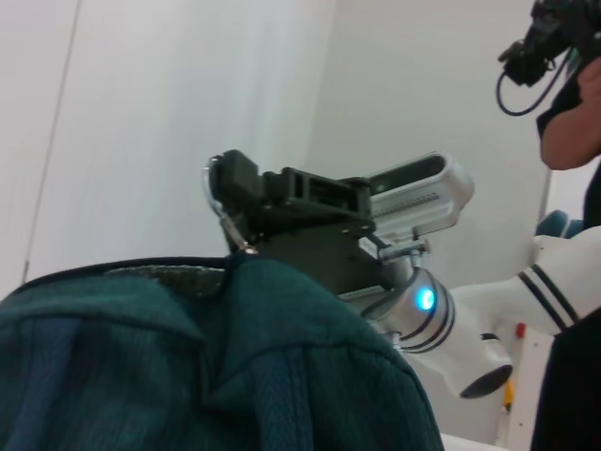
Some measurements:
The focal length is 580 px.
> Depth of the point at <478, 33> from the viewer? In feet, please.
4.8
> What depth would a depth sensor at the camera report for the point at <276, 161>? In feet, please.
4.4
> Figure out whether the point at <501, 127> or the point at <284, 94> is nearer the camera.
point at <284, 94>
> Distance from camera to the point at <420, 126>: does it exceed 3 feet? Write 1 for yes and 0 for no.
1
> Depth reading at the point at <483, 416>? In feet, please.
4.8
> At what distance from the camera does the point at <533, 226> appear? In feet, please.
4.8
